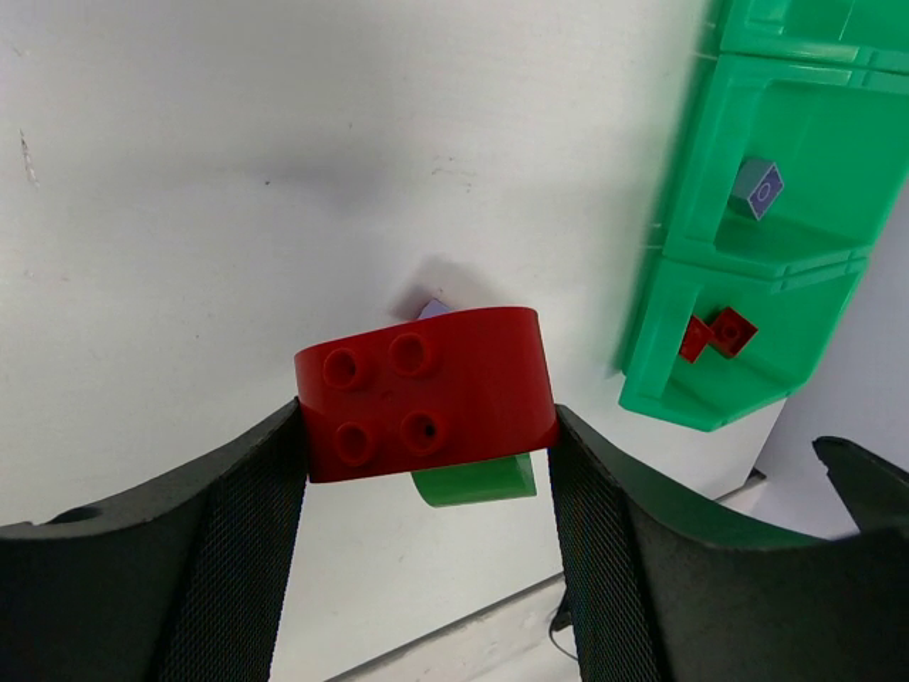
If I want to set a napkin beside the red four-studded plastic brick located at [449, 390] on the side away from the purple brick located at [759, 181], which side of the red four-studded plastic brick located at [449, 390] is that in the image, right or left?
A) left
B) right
A)
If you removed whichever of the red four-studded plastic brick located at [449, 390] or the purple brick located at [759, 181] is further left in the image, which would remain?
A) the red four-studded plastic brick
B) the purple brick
B)
